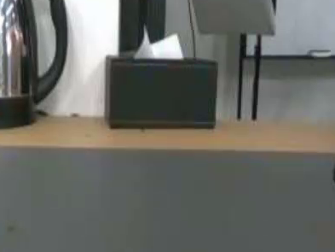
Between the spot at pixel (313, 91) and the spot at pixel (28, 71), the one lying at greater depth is the spot at pixel (313, 91).
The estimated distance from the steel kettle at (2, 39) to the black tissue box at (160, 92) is 28.0 centimetres.
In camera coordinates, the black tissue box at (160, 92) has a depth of 75.1 centimetres.
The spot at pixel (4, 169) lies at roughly 46.8 centimetres from the camera.
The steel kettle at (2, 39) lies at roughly 67.0 centimetres from the camera.
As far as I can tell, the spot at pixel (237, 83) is 278.3 centimetres from the camera.
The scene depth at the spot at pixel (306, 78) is 290.0 centimetres.
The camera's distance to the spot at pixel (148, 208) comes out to 38.6 centimetres.
